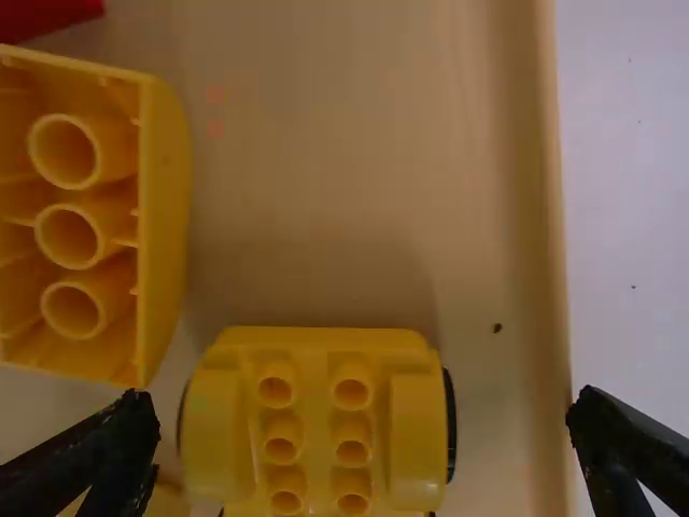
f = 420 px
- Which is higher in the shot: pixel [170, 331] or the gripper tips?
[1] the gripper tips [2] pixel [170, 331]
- 2
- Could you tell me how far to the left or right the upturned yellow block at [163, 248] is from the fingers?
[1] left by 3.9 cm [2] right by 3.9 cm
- 1
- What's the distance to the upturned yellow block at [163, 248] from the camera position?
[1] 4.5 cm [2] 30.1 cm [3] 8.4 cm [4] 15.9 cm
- 3
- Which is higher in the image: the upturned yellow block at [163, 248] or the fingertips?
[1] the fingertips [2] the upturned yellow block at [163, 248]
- 2
